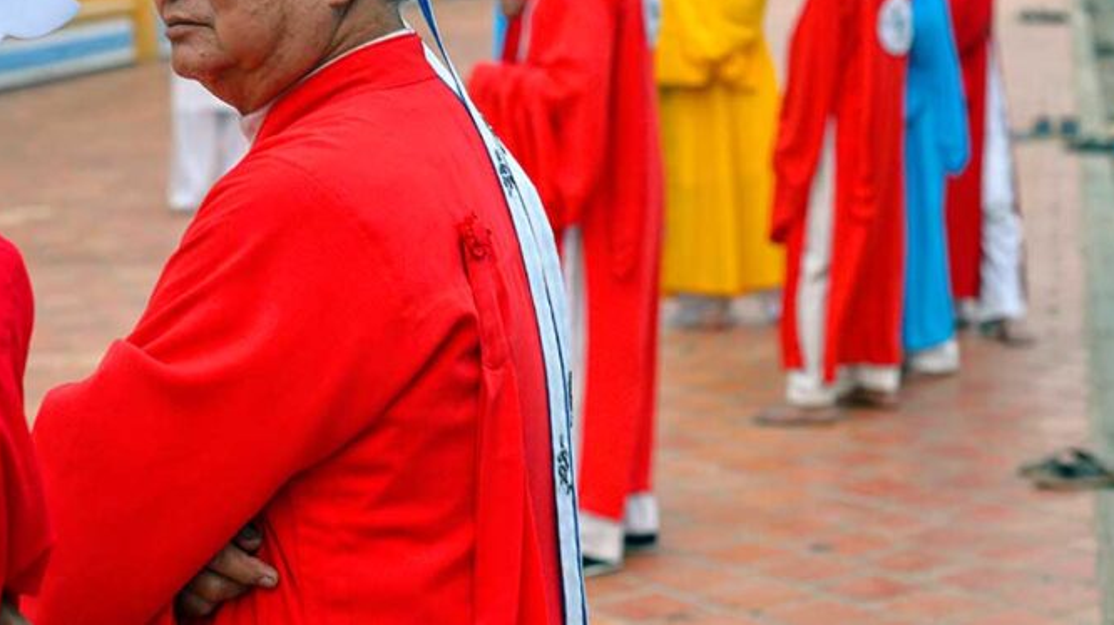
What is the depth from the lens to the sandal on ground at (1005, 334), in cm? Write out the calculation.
Edge pixels: (977, 327), (1034, 340)
Real size across the line of sight ≈ 21.6 cm
Size in the image = sqrt((1034 - 977)^2 + (340 - 327)^2) = 58 px
Focal length ≈ 2230 px
Depth = focal length * real size / size in the image = 2230 * 21.6 / 58 = 830.5 cm
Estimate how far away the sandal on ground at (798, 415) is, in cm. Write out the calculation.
Edge pixels: (754, 416), (842, 415)
Real size across the line of sight ≈ 27.6 cm
Size in the image = sqrt((842 - 754)^2 + (416 - 415)^2) = 88 px
Depth = focal length * real size / size in the image = 2230 * 27.6 / 88 = 699.4 cm
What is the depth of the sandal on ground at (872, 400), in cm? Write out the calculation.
Edge pixels: (840, 399), (897, 402)
Real size across the line of sight ≈ 18.3 cm
Size in the image = sqrt((897 - 840)^2 + (402 - 399)^2) = 57 px
Depth = focal length * real size / size in the image = 2230 * 18.3 / 57 = 715.9 cm
